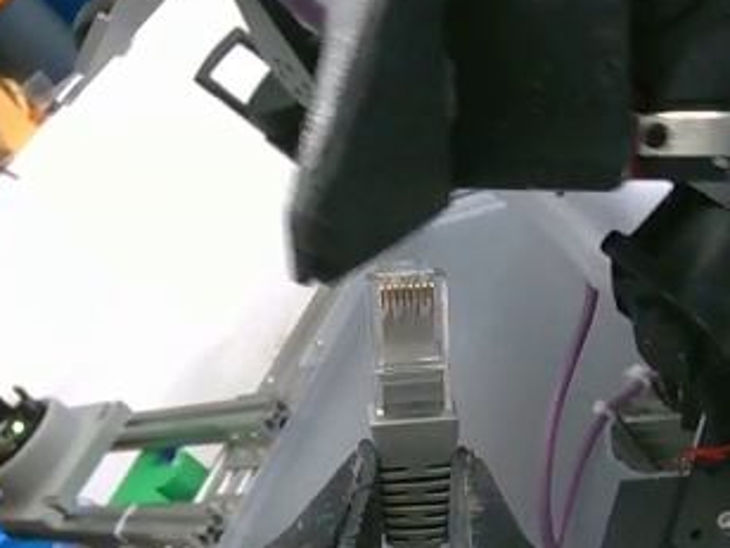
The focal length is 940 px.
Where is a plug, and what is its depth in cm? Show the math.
Location: (413, 416)
Opposite edges: (370, 408), (453, 407)
Size in pixels = sqrt((453 - 370)**2 + (408 - 407)**2) = 83 px
Real size ~ 1.3 cm
Distance = focal length * real size / size in pixels = 940 * 1.3 / 83 = 14.7 cm
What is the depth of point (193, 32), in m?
1.96
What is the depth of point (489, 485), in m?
0.13
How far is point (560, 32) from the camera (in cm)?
19.3
